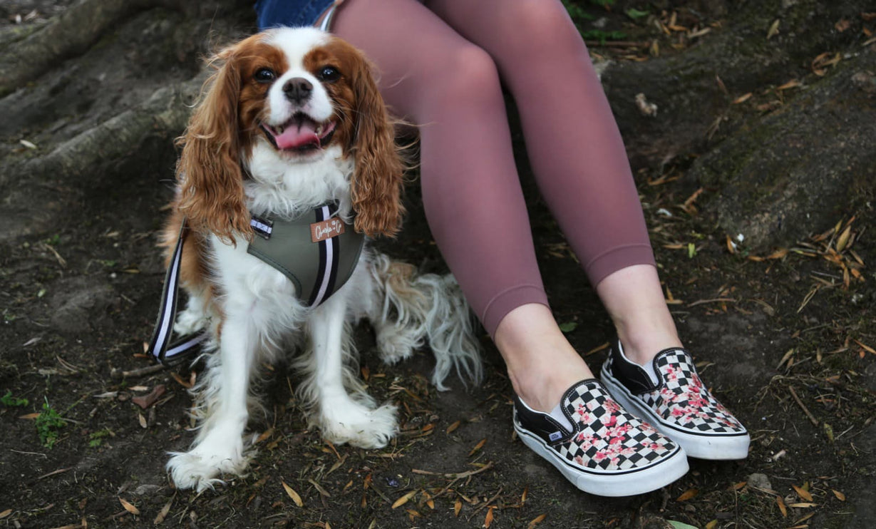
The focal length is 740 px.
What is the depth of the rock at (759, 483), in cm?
196.0
